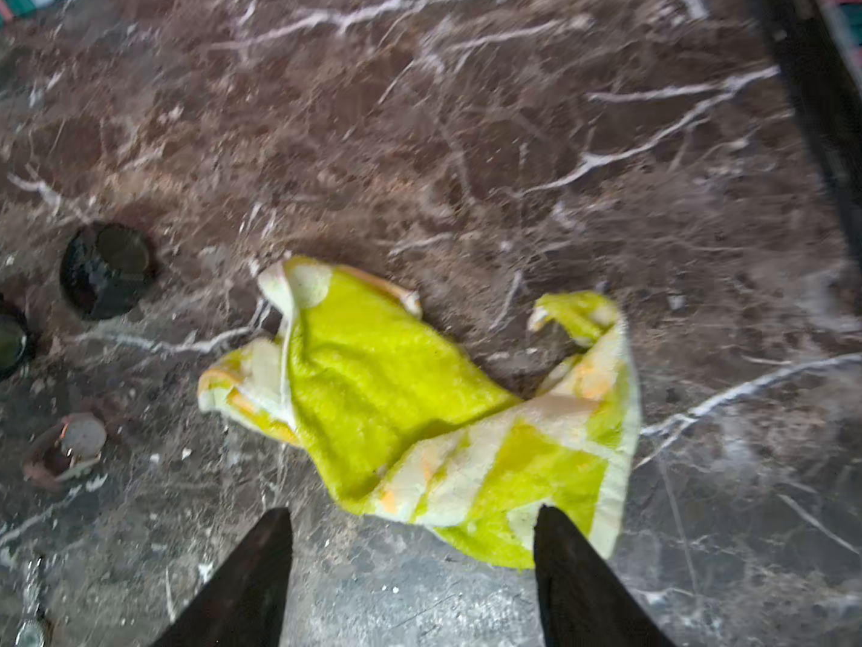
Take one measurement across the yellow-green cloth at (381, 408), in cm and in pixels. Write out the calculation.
Real size ~ 29.3 cm
Edges: (198, 386), (636, 439)
Size in the image = sqrt((636 - 198)**2 + (439 - 386)**2) = 441 px
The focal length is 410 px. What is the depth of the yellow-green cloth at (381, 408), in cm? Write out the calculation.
Distance from the camera = focal length * real size / size in the image = 410 * 29.3 / 441 = 27.2 cm
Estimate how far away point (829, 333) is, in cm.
23.9
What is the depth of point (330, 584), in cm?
27.9
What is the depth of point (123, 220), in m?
0.363
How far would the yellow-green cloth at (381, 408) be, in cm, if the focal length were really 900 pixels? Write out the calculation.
Distance from the camera = focal length * real size / size in the image = 900 * 29.3 / 441 = 59.8 cm
